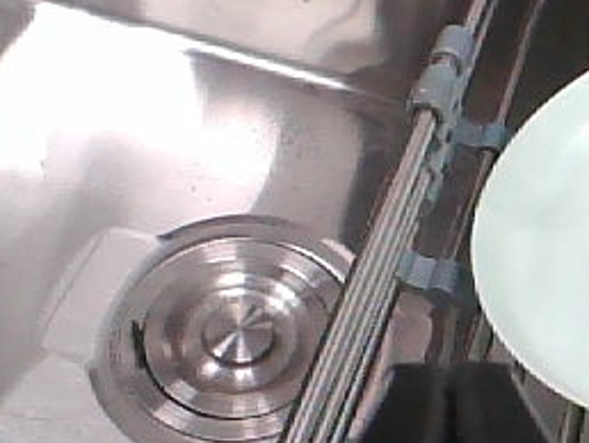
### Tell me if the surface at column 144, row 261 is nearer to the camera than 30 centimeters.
no

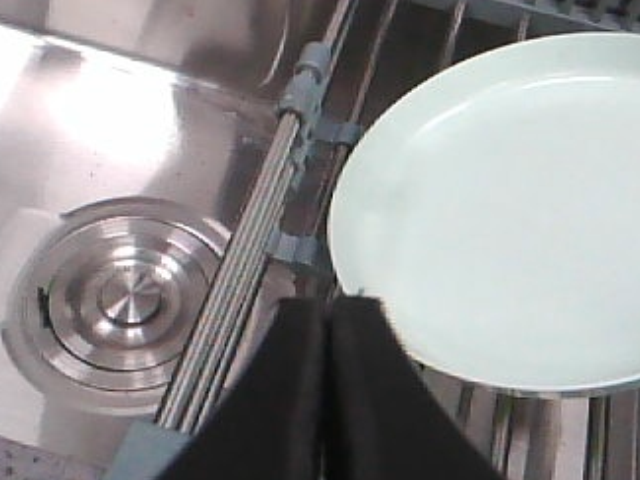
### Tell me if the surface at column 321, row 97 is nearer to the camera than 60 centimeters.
yes

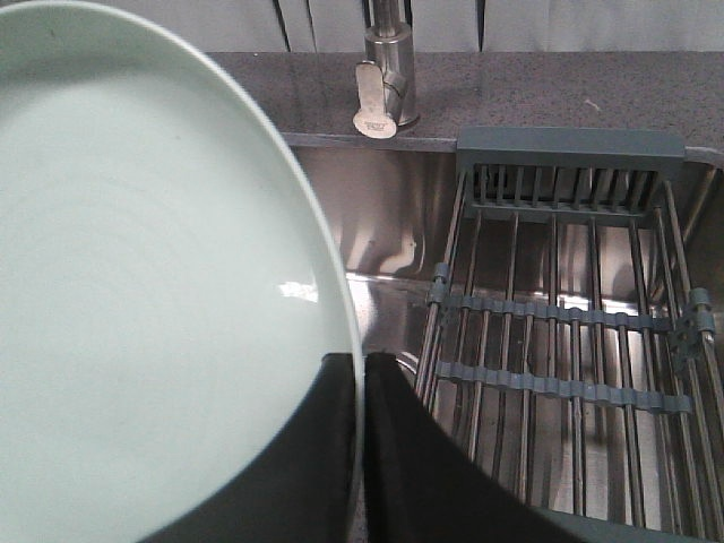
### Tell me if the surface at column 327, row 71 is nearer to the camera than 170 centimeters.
yes

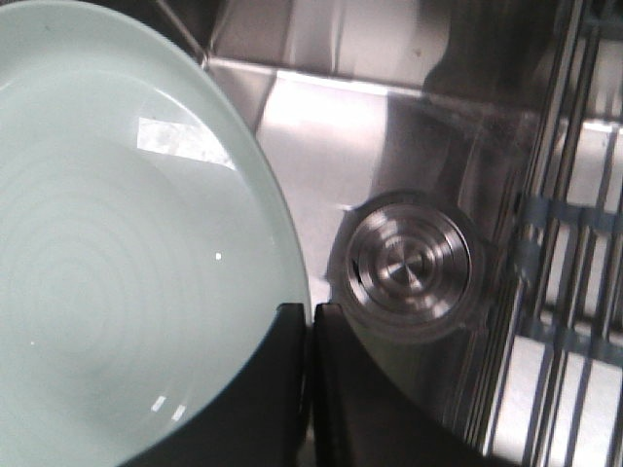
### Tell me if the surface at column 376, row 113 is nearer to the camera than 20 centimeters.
no

